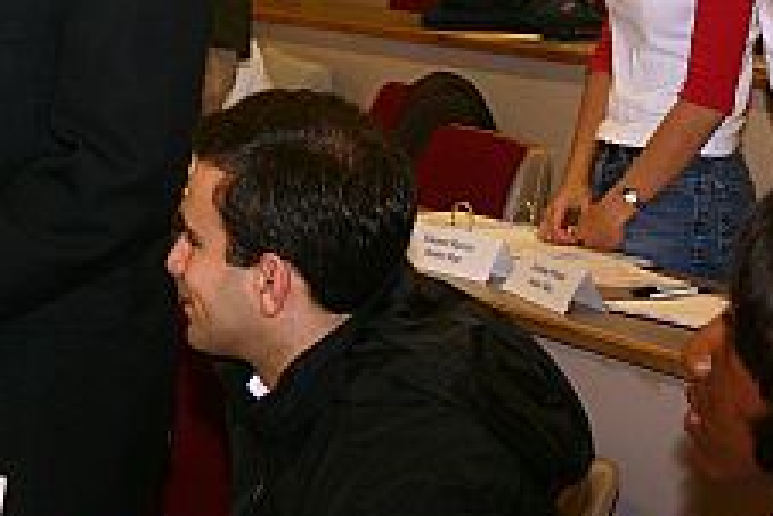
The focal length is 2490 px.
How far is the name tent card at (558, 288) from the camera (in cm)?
389.4
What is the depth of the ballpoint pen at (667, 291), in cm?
390.6
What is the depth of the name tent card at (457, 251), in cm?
417.6
